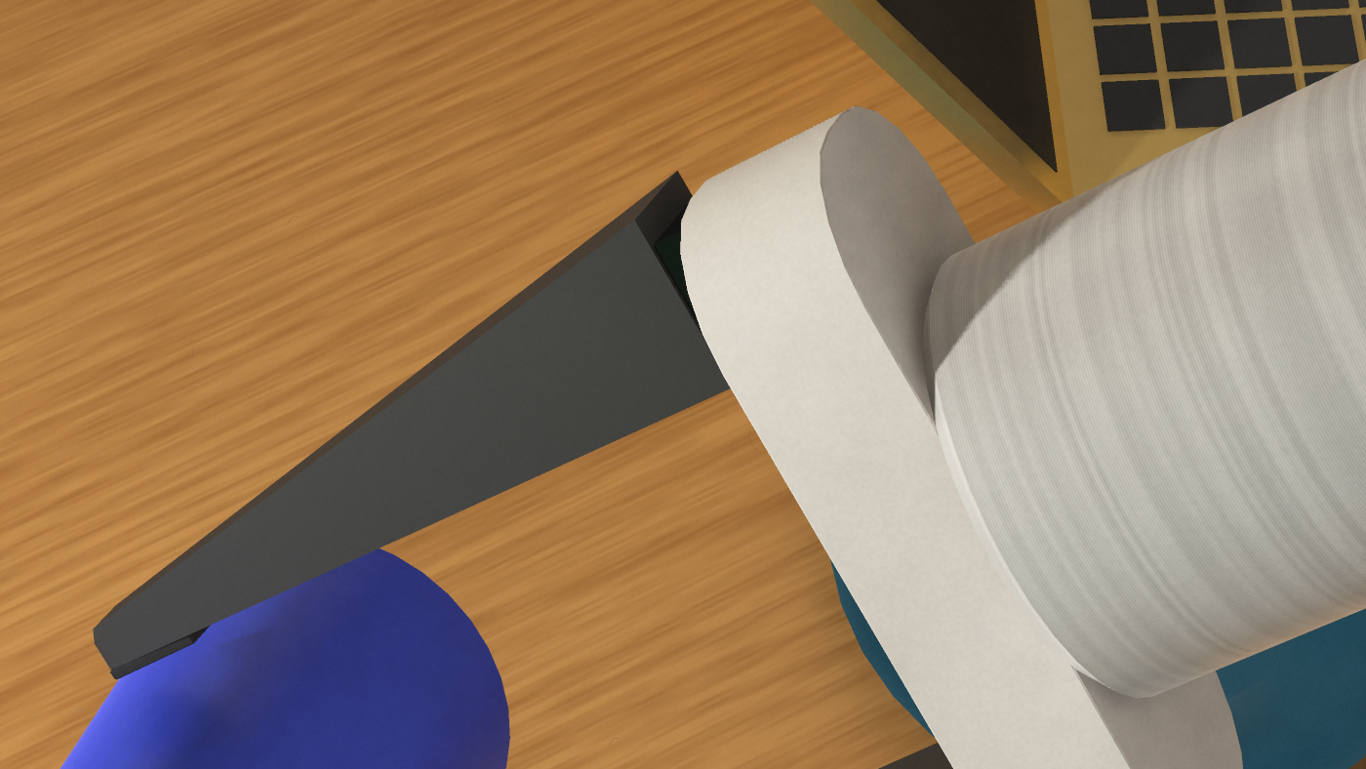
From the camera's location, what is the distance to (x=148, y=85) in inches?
45.92

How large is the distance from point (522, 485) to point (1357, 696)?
225 mm

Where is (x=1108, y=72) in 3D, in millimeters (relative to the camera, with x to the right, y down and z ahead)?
(119, -87, 1159)

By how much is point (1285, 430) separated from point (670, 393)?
9.8 centimetres

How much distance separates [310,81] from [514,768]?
0.22m

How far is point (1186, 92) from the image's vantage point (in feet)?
3.79

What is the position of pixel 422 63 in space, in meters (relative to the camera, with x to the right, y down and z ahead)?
(-0.073, -0.090, 1.172)

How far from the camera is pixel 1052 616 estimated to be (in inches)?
23.10

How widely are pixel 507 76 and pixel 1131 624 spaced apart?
60.7cm

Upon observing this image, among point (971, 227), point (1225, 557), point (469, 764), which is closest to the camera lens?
point (1225, 557)

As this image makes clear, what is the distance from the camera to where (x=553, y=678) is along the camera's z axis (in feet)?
3.53

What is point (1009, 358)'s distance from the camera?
23.00 inches

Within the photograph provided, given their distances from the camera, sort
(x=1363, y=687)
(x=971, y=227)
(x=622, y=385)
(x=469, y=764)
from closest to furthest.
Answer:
(x=622, y=385)
(x=469, y=764)
(x=1363, y=687)
(x=971, y=227)

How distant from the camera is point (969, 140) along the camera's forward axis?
3.609 feet

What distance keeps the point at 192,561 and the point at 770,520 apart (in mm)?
455

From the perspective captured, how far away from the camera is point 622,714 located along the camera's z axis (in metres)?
1.07

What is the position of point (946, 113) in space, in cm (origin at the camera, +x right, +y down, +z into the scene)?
(6.9, -7.1, 108.9)

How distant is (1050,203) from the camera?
1.13m

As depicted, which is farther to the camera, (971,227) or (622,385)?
(971,227)

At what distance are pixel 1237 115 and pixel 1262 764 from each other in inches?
7.85

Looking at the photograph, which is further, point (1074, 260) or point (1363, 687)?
point (1363, 687)

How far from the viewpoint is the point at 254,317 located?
1.13m
